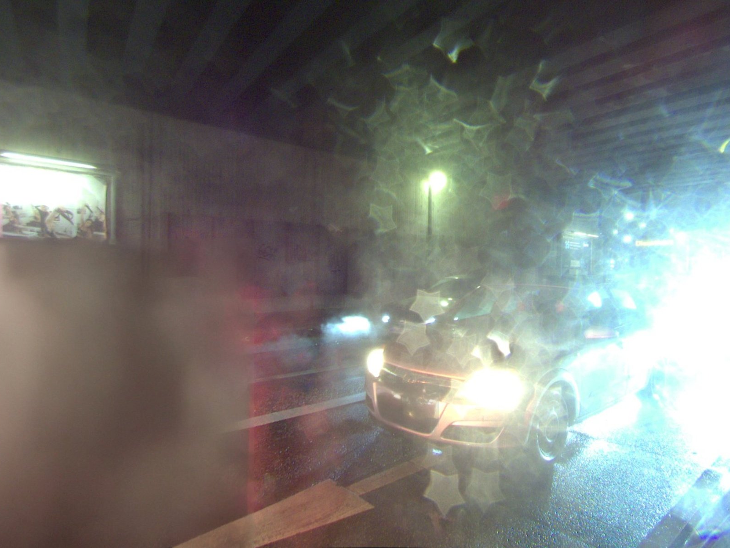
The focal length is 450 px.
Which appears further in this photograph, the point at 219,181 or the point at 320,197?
the point at 320,197

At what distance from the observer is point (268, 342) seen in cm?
824

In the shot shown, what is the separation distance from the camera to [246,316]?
1147 cm

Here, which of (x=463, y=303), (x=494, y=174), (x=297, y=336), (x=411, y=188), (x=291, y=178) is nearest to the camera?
(x=463, y=303)

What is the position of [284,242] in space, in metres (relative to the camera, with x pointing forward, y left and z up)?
(12.65, 2.22, 0.84)

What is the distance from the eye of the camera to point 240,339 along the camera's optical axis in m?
8.42

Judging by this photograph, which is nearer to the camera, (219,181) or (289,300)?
(219,181)

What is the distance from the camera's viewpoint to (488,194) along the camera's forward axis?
62.4 ft

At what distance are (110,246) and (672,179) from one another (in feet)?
68.0

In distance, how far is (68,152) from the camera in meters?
9.31

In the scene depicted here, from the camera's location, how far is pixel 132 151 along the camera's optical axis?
33.1ft

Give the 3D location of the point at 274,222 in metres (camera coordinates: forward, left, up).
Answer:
(12.42, 2.47, 1.36)

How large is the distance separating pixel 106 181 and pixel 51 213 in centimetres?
122

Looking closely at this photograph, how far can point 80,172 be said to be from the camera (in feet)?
30.8

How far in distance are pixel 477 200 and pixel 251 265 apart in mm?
10392

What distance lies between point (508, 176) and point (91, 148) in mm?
15252

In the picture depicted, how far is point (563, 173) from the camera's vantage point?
18357 mm

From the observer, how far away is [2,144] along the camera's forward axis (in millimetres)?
8643

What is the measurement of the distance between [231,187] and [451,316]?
8.45 metres

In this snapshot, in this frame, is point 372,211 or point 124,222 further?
point 372,211

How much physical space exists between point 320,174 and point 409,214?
384cm

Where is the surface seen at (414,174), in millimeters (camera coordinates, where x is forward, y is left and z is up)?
(16028, -1775, 3401)

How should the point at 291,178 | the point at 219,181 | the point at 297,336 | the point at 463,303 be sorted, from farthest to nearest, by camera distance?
the point at 291,178, the point at 219,181, the point at 297,336, the point at 463,303
